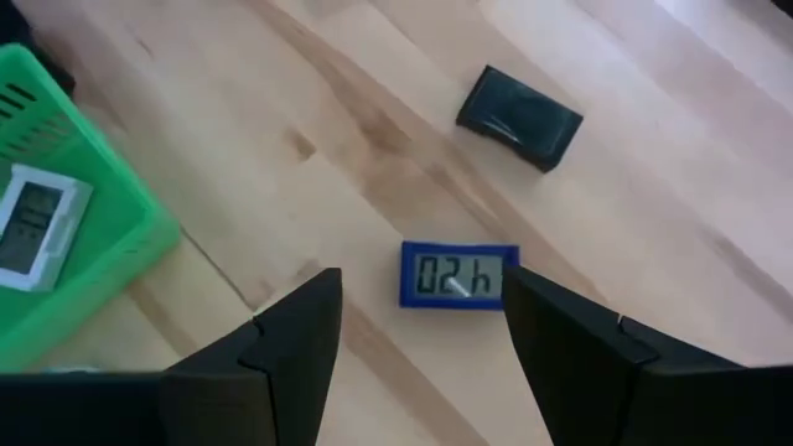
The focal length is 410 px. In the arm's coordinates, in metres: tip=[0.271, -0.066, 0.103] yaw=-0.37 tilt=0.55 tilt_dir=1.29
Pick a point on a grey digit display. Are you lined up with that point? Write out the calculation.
Grey digit display: pixel (459, 276)
Spot straight below the gripper: (426, 292)
Gap right in the picture ≈ 0.016 m
Gap up in the picture ≈ 0.008 m
Picture right, in the arm's axes = (cos(yaw), sin(yaw)) = (cos(-0.37), sin(-0.37)) = (0.932, -0.362)
Picture up, in the arm's axes = (-sin(yaw), cos(yaw)) = (0.362, 0.932)
Move = gap right × picture right + gap up × picture up = 0.016 × (0.932, -0.362) + 0.008 × (0.362, 0.932) = (0.018, 0.002) m
Target = tip + move = (0.271, -0.066) + (0.018, 0.002) = (0.289, -0.064) m
Distance to move = √(0.018² + 0.002²) = 0.018 m
Lined up (within 0.02 m)? 0.018 < 0.02, so yes
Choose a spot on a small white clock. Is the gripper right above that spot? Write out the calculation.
Small white clock: pixel (45, 198)
Spot straight below the gripper: (426, 292)
Gap right in the picture ≈ -0.202 m
Gap up in the picture ≈ 0.049 m
Picture right, in the arm's axes = (cos(yaw), sin(yaw)) = (cos(-0.37), sin(-0.37)) = (0.932, -0.362)
Picture up, in the arm's axes = (-sin(yaw), cos(yaw)) = (0.362, 0.932)
Move = gap right × picture right + gap up × picture up = -0.202 × (0.932, -0.362) + 0.049 × (0.362, 0.932) = (-0.171, 0.119) m
Target = tip + move = (0.271, -0.066) + (-0.171, 0.119) = (0.100, 0.053) m
Distance to move = √((-0.171)² + 0.119²) = 0.208 m
Lined up (within 0.02 m)? 0.208 ≥ 0.02, so no
